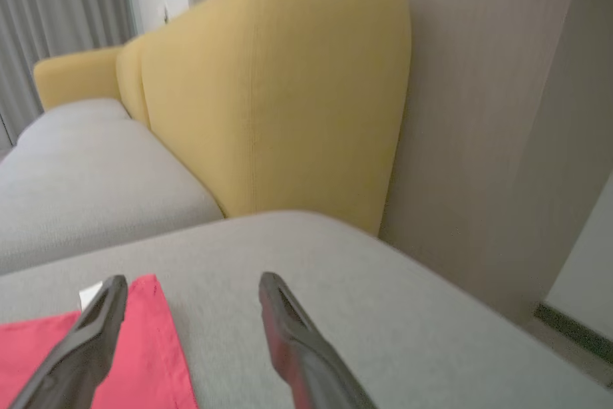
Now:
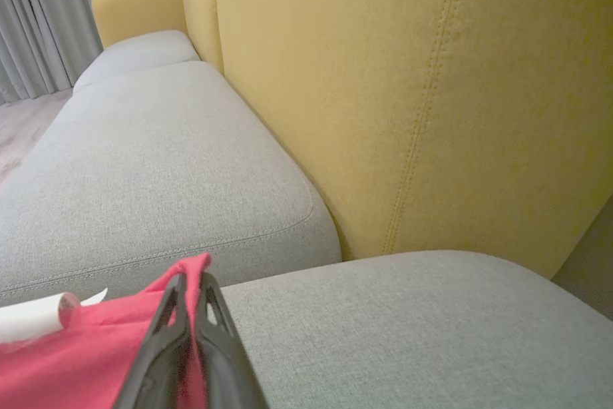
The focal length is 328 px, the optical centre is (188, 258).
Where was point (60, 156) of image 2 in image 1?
[13, 180]
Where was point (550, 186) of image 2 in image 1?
[340, 173]
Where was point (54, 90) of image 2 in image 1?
out of view
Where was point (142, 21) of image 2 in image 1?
[80, 90]
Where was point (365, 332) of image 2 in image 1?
[216, 238]
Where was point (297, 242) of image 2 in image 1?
[194, 221]
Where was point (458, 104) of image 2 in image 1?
[268, 123]
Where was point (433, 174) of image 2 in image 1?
[266, 167]
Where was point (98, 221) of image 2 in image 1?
[48, 214]
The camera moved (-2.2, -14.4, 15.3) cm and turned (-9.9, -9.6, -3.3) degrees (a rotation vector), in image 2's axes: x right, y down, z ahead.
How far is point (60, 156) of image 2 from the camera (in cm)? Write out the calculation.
Match in image 1: (13, 180)
Lens distortion: small
Without the rotation = (13, 180) rotated by (9.9, 9.6, 3.3) degrees = (77, 116)
Shift in y = 116 − 156 = -40 px
Pixels from centre = 116 − 258 = -142 px
Depth = (focal length × move down − pixels from centre × move ahead) / shift = (328 × (-14.4) − (-142) × 15.3) / (-40) = (-4723.2 − (-2172.6)) / (-40) = -2550.6 / (-40) = 63.8 cm
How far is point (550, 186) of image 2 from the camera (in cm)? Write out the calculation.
Match in image 1: (340, 173)
Lens distortion: too large to triangulate
Depth ≈ 33.1 cm
